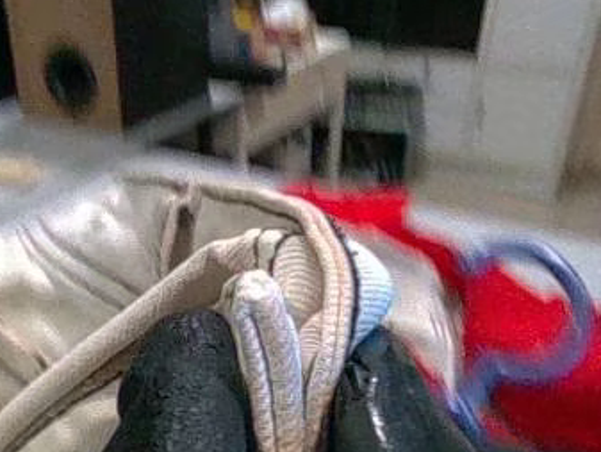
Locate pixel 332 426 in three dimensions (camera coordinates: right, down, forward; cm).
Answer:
(0.3, 2.0, 7.1)

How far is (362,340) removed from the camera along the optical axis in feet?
0.261

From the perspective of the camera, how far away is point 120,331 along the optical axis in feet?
0.345

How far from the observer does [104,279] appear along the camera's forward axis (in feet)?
0.465

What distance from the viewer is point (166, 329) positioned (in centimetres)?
7.7

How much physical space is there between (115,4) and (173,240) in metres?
0.915

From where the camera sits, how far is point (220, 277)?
10.2cm

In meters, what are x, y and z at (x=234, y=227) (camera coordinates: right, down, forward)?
(-0.011, 0.001, 0.123)

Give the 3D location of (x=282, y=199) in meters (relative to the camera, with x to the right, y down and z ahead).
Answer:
(-0.003, -0.004, 0.112)

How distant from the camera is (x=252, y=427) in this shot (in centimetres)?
7.0

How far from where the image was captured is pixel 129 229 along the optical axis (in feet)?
0.457

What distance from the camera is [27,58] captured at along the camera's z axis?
1052 mm

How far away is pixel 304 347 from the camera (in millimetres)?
77
